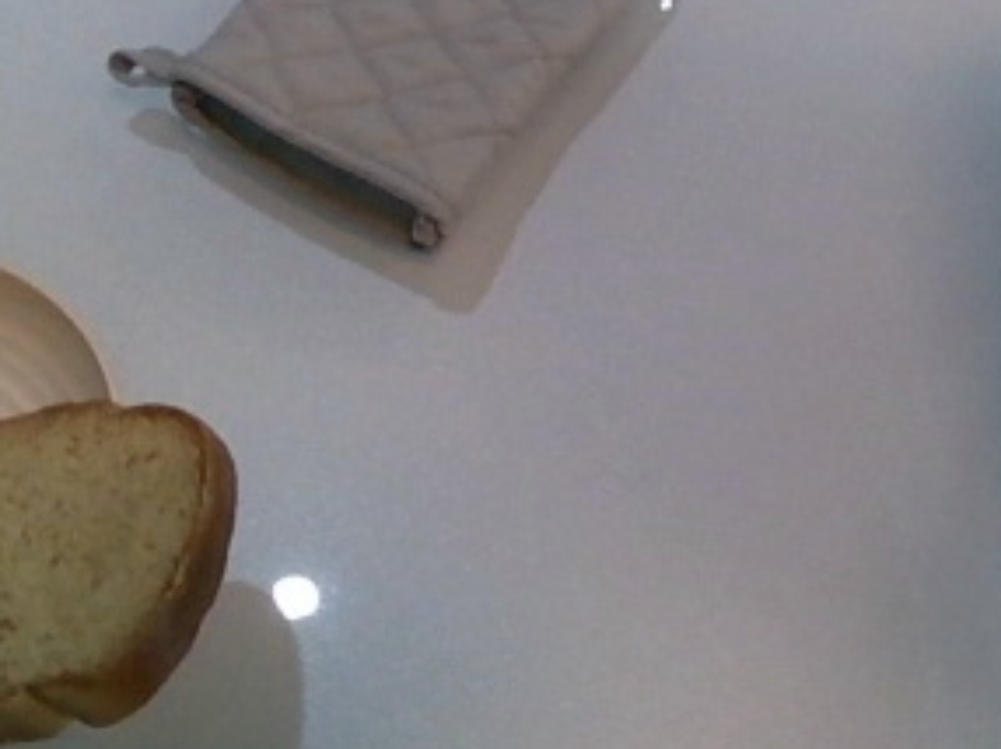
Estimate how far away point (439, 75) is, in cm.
57.0
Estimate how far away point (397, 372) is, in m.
0.522
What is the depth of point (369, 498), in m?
0.491
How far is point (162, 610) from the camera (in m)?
0.372
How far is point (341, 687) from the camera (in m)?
0.432
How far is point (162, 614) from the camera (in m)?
0.372
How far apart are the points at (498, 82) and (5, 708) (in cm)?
31.4
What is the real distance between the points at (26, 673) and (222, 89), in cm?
27.9
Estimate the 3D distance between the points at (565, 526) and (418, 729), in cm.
8.9
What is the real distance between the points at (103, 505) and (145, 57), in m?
0.262
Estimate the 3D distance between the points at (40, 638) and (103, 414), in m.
0.081
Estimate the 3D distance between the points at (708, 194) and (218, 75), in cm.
21.0
